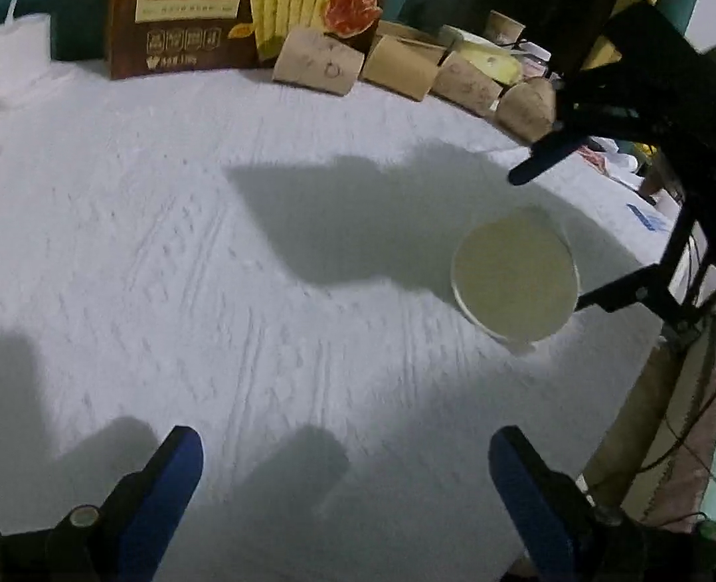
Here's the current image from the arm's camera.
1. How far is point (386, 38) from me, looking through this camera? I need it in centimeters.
About 43.3 centimeters.
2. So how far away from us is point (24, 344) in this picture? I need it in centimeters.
About 13.5 centimeters.
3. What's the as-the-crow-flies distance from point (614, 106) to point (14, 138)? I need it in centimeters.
About 41.7 centimeters.
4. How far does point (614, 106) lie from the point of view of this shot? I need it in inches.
About 7.1 inches.
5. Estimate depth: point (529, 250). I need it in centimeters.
About 20.1 centimeters.
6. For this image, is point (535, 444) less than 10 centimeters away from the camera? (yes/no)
No.
